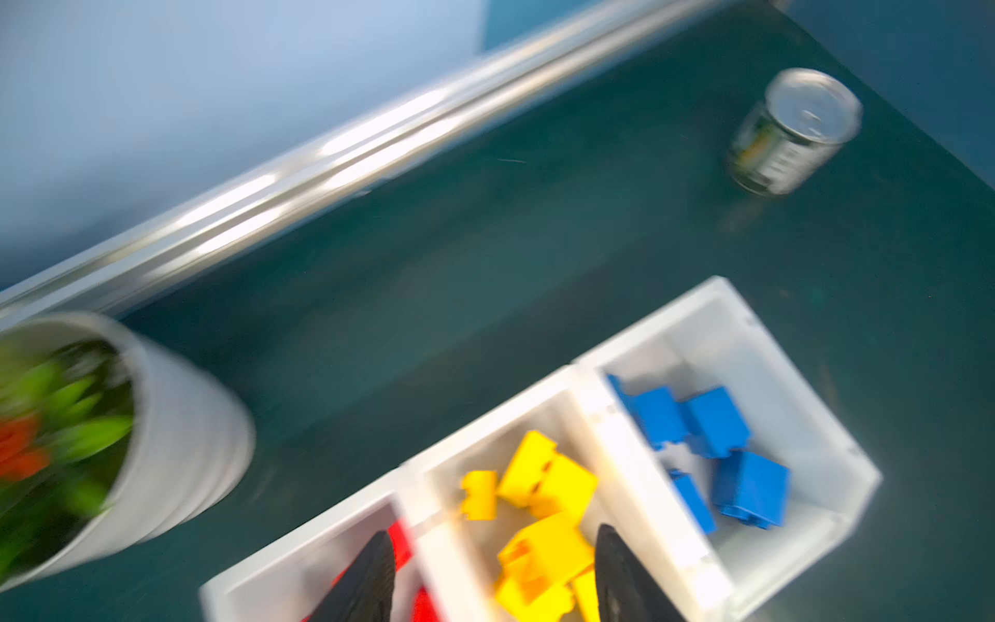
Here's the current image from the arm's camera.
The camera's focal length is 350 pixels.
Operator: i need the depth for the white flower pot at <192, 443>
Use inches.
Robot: Approximately 8.0 inches.
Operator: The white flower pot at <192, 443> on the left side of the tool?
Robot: Yes.
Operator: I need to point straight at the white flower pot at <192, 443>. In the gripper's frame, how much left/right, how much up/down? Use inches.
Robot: Left: 6.8 inches, down: 2.1 inches.
